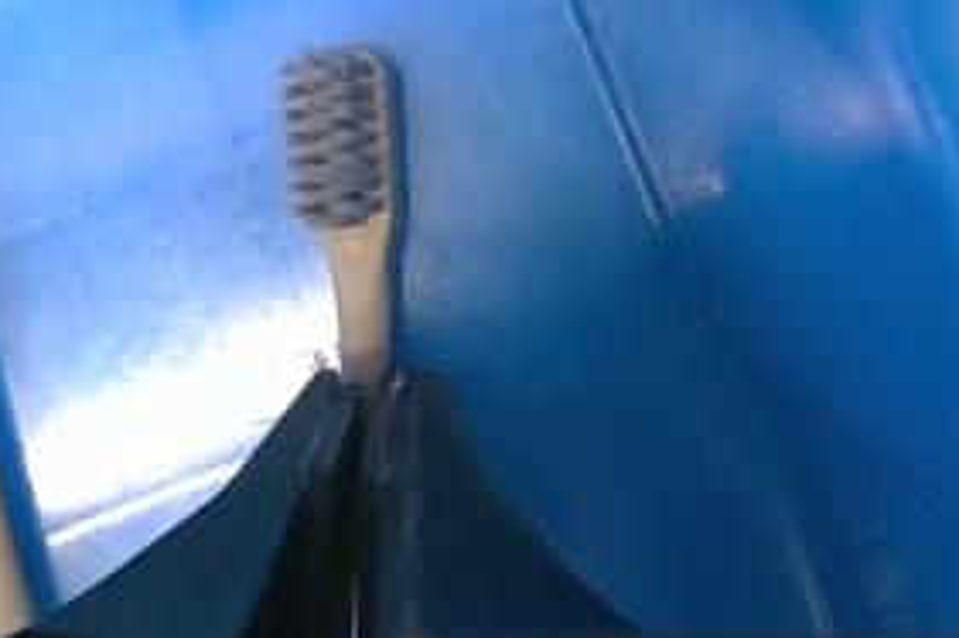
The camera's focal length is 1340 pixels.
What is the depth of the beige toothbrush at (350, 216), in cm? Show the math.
True size ~ 1.0 cm
Endpoints: (304, 220), (396, 214)
Apparent size = sqrt((396 - 304)**2 + (220 - 214)**2) = 92 px
Distance = focal length * true size / apparent size = 1340 * 1.0 / 92 = 14.6 cm
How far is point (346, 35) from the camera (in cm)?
15.1
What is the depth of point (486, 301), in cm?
15.0
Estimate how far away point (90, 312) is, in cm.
15.4
